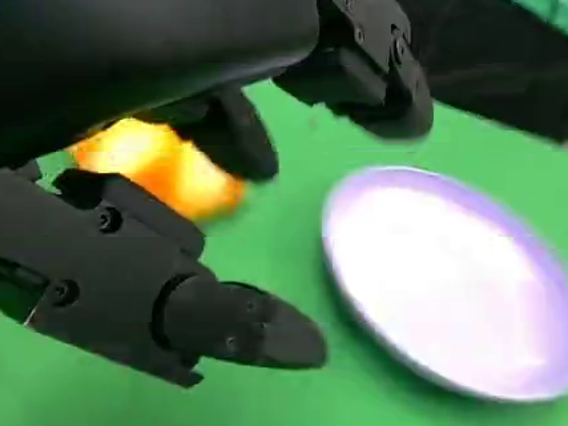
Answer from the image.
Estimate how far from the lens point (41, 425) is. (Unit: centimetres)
22.0cm
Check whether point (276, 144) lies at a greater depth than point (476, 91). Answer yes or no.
no
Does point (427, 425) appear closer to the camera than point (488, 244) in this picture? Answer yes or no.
yes
